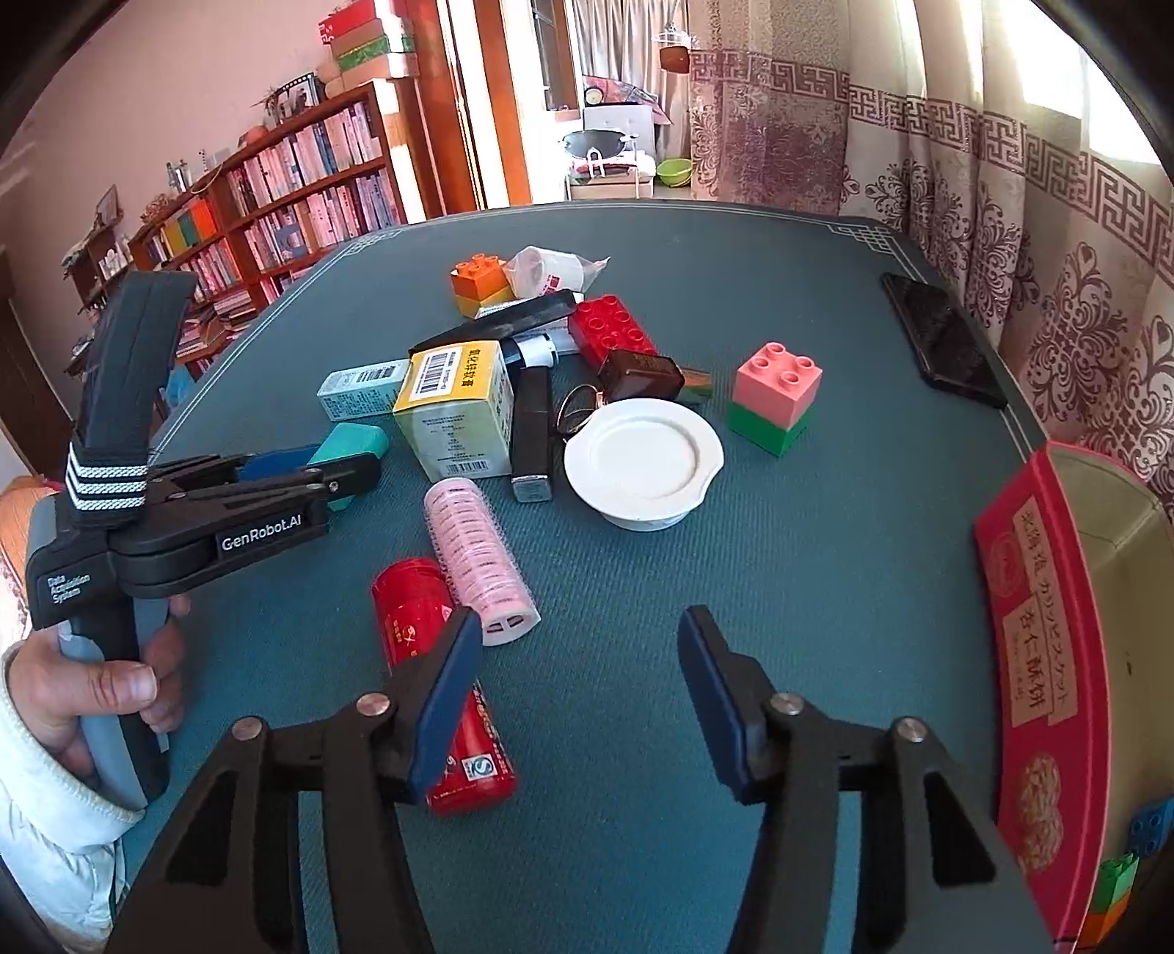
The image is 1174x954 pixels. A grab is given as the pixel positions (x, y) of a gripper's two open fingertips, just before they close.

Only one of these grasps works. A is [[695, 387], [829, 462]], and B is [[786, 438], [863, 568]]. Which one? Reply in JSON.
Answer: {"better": "A", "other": "finger_hits_object"}

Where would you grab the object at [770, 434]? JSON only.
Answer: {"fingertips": [[710, 382], [836, 446]]}

